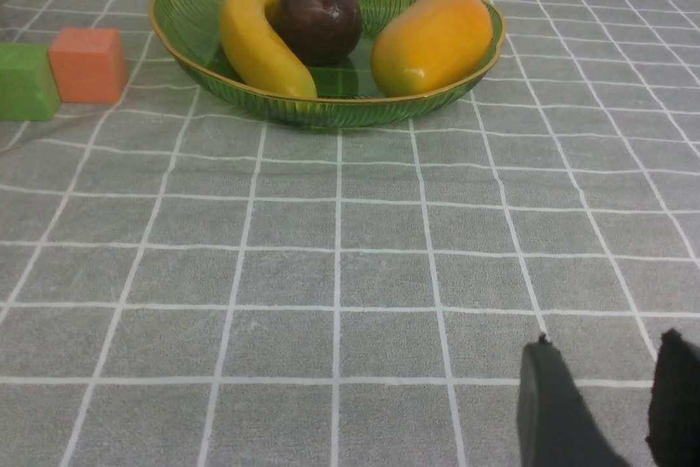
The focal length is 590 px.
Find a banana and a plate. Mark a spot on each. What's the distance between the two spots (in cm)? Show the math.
Banana: pixel (264, 60), depth ~ 38.0 cm
Plate: pixel (350, 106), depth ~ 35.5 cm
Offset in the image plane ~ 6.6 cm
Depth offset = 38.0 - 35.5 = 2.5 cm
Straight-line distance = sqrt(offset in the image plane**2 + depth offset**2) = sqrt(6.6**2 + 2.5**2) = 7.1 cm
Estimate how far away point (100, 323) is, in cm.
26.1
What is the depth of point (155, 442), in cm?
22.4
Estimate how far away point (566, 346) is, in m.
0.27
